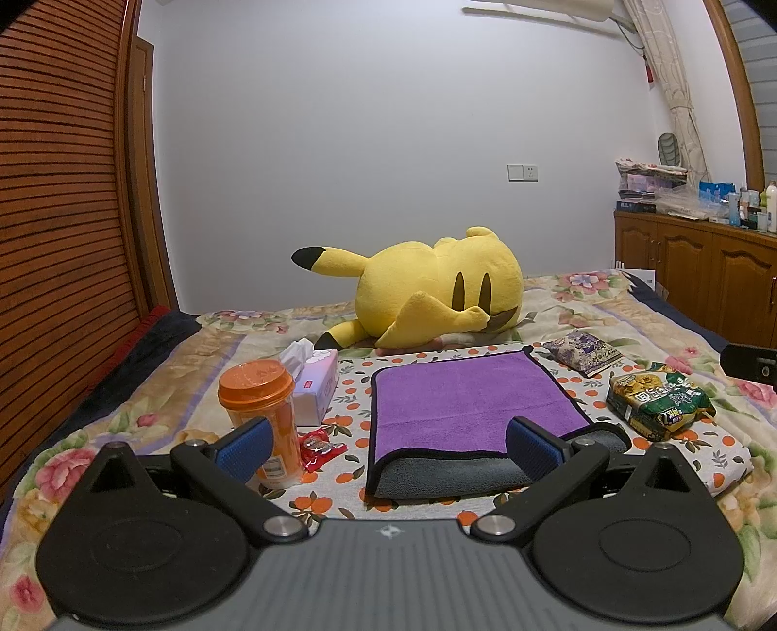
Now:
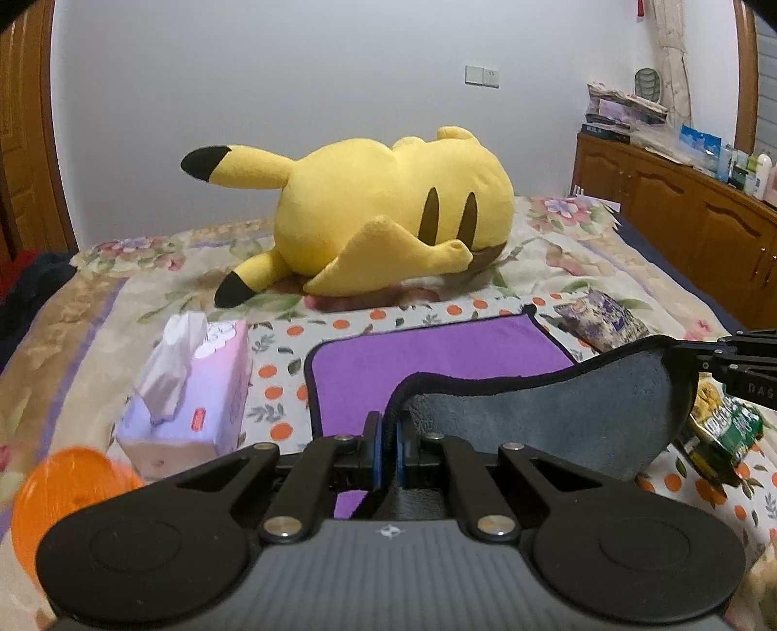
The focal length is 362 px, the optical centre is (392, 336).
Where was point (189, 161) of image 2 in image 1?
[297, 256]
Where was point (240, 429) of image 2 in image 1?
[329, 404]
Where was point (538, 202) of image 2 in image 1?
[564, 278]
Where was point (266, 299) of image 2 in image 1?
[350, 350]
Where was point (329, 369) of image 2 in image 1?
[386, 381]
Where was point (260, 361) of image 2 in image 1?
[344, 377]
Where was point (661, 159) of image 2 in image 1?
[681, 220]
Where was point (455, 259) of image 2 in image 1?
[475, 319]
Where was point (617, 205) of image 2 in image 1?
[651, 272]
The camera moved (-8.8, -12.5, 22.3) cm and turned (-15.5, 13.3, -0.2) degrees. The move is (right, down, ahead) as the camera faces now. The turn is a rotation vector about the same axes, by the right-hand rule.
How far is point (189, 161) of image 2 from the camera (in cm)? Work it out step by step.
Same point in image 1: (297, 256)
Lens distortion: too large to triangulate
Depth ≈ 41.2 cm
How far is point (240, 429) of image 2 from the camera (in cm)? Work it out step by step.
Same point in image 1: (329, 404)
Lens distortion: too large to triangulate
Depth ≈ 30.6 cm
